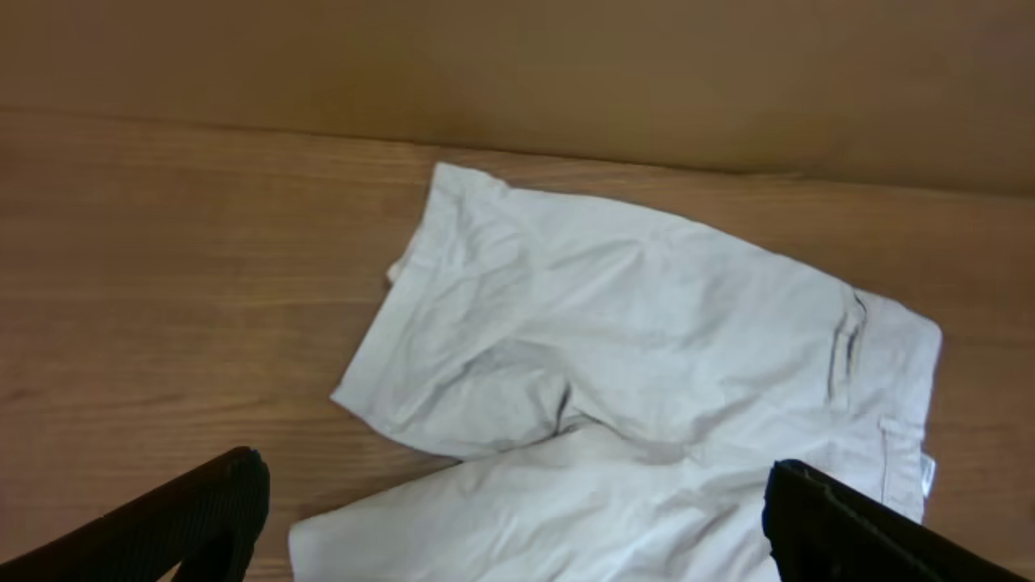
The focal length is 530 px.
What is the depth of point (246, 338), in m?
0.449
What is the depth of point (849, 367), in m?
0.527
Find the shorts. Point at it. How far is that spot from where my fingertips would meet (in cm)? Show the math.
Where the fingertips would meet: at (514, 478), depth ~ 9.5 cm
Shorts: at (649, 372), depth ~ 49.4 cm
Ahead = object depth - fingertip depth = 49.4 - 9.5 = 39.9 cm
Right of the fingertips ~ 12.3 cm
Down from the fingertips ~ 4.1 cm
Total distance = sqrt(ahead**2 + right**2 + down**2) = sqrt(39.9**2 + 12.3**2 + 4.1**2) = 42.0 cm
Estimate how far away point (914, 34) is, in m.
0.387
